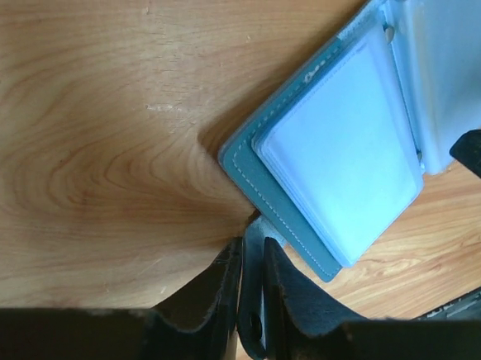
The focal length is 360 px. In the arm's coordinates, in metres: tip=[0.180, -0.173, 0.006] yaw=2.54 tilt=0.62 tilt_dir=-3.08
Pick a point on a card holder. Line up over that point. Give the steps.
Card holder: at (326, 157)
Where the gripper would land: (245, 237)
Gap right in the image ≈ 0.028 m
Gap up in the image ≈ 0.036 m
Image right, in the arm's axes = (cos(yaw), sin(yaw)) = (cos(2.54), sin(2.54)) = (-0.824, 0.566)
Image up, in the arm's axes = (-sin(yaw), cos(yaw)) = (-0.566, -0.824)
Move = gap right × image right + gap up × image up = 0.028 × (-0.824, 0.566) + 0.036 × (-0.566, -0.824) = (-0.043, -0.014) m
Goal = tip + move = (0.180, -0.173) + (-0.043, -0.014) = (0.137, -0.187) m
Length of the move = √((-0.043)² + (-0.014)²) = 0.045 m
Lined up before moving (within 0.02 m)? 0.045 ≥ 0.02, so no
